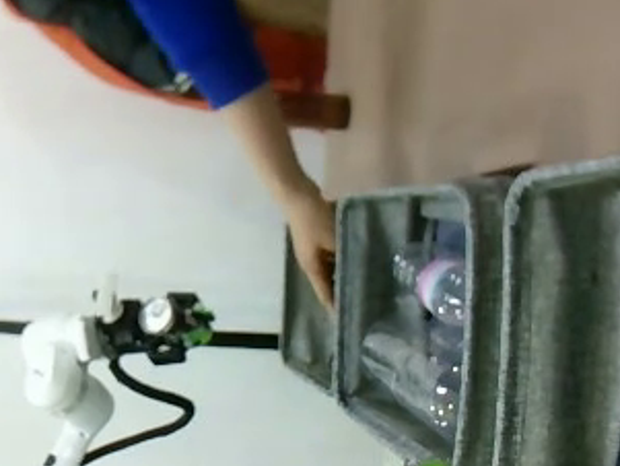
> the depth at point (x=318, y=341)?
1.03 m
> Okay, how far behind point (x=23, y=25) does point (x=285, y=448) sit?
0.22 m
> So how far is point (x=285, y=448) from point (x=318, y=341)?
0.71 m
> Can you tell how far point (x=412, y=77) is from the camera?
0.87 m
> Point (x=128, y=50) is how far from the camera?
1.40 m
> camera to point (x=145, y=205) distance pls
1.51 m
